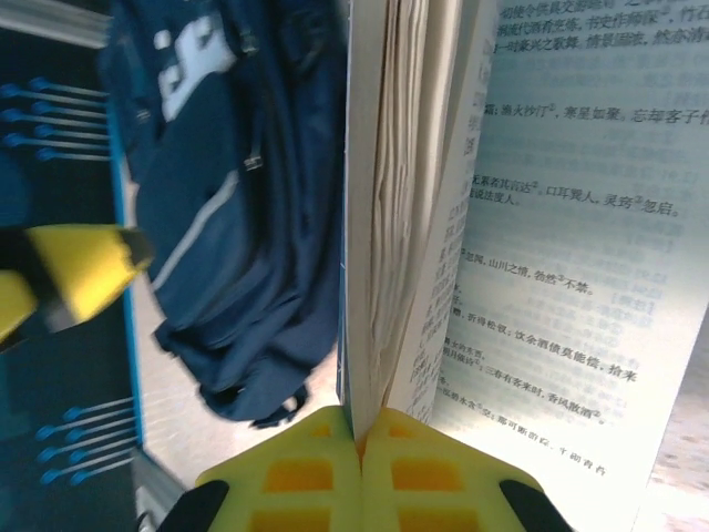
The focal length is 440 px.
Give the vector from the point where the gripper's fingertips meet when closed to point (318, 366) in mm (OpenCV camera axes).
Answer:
(-31, 42, 254)

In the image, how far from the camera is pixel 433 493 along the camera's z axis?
0.060 meters

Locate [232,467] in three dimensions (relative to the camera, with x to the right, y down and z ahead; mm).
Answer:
(-19, 30, 67)

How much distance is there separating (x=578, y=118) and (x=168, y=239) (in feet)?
1.107

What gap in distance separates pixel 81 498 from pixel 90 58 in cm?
75.0

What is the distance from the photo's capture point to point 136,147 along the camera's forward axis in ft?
1.454

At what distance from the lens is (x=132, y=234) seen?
0.235 meters

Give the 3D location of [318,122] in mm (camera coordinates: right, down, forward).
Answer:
(-23, -92, 269)

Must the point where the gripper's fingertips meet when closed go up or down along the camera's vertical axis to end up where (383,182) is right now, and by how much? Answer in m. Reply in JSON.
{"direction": "up", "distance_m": 0.053}

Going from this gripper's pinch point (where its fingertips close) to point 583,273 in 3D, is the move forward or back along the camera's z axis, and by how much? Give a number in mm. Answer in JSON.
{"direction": "forward", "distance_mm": 104}

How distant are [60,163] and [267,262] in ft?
2.043

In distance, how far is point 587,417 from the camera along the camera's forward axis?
200mm

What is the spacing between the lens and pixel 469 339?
239mm

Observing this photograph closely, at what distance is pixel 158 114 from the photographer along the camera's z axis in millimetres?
396

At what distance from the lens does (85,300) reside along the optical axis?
0.239 m

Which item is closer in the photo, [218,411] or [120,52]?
[218,411]

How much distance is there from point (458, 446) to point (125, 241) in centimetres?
22.0

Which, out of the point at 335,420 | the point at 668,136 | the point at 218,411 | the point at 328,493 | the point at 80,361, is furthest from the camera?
the point at 80,361

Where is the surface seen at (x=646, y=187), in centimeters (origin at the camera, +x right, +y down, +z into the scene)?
(11.9, -3.4, 17.7)

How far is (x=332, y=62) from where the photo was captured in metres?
0.269

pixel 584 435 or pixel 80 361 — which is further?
pixel 80 361

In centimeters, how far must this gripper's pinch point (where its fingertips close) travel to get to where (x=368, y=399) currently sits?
1.3

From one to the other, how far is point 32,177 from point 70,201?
60 mm

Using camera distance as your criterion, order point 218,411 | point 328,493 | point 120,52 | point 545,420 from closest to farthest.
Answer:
point 328,493
point 545,420
point 218,411
point 120,52

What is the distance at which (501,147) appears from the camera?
0.710ft

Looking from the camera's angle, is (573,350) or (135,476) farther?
(135,476)

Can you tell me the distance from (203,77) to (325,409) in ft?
1.010
